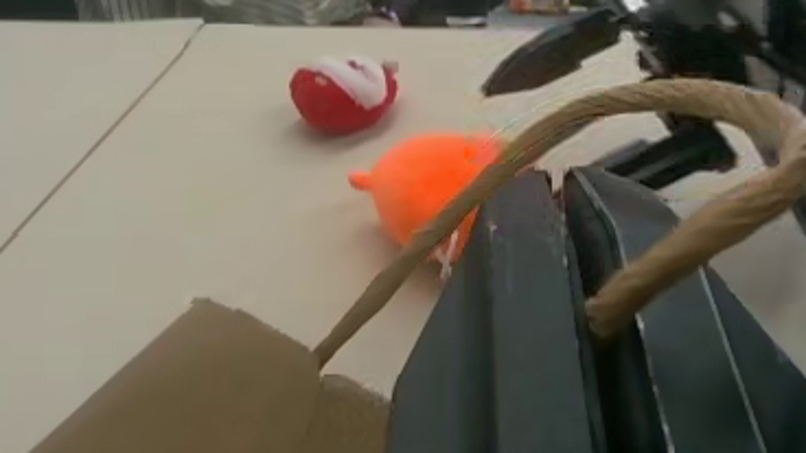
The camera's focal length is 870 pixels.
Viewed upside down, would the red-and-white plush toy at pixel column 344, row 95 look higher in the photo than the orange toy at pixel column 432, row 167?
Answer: no
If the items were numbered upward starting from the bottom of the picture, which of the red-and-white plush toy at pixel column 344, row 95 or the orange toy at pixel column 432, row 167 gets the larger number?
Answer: the red-and-white plush toy
